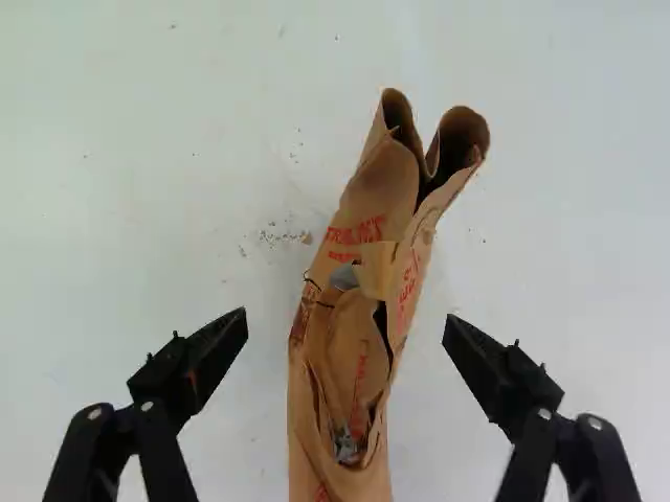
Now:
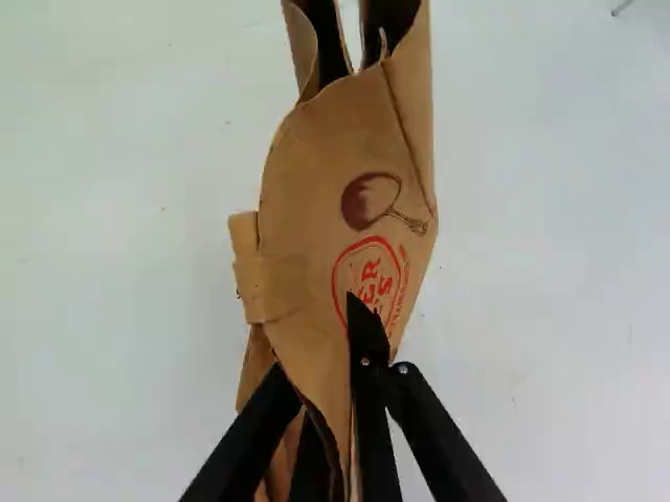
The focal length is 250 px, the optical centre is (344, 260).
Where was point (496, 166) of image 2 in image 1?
[566, 94]
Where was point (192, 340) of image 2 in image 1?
[132, 343]
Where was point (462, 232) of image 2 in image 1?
[514, 190]
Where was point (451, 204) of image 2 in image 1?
[501, 148]
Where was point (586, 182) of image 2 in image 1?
out of view
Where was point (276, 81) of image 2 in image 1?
out of view
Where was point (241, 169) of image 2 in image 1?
[191, 97]
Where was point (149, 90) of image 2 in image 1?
out of view
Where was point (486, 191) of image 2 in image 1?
[551, 130]
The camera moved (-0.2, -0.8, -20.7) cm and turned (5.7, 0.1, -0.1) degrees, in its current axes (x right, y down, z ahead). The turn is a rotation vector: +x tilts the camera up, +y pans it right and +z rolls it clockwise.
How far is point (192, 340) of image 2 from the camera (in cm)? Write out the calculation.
Match in image 1: (132, 343)
Lens distortion: small
Without the rotation = (132, 343) rotated by (-5.7, -0.1, 0.1) degrees = (123, 371)
Parallax in x = 123 - 192 = -69 px
Pixels from centre = 123 - 344 = -221 px
Depth = (focal length × move right - pixels from centre × move ahead) / parallax = (250 × (-0.2) - (-221) × (-20.7)) / (-69) = (-50 - 4574.7) / (-69) = -4624.7 / (-69) = 67.0 cm
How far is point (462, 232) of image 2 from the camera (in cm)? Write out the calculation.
Match in image 1: (514, 190)
Lens distortion: small
Without the rotation = (514, 190) rotated by (-5.7, -0.1, 0.1) degrees = (510, 217)
Parallax in x = 510 - 462 = 48 px
Pixels from centre = 510 - 344 = 166 px
Depth = (focal length × move right - pixels from centre × move ahead) / parallax = (250 × (-0.2) - 166 × (-20.7)) / 48 = (-50 - (-3436.2)) / 48 = 3386.2 / 48 = 70.5 cm
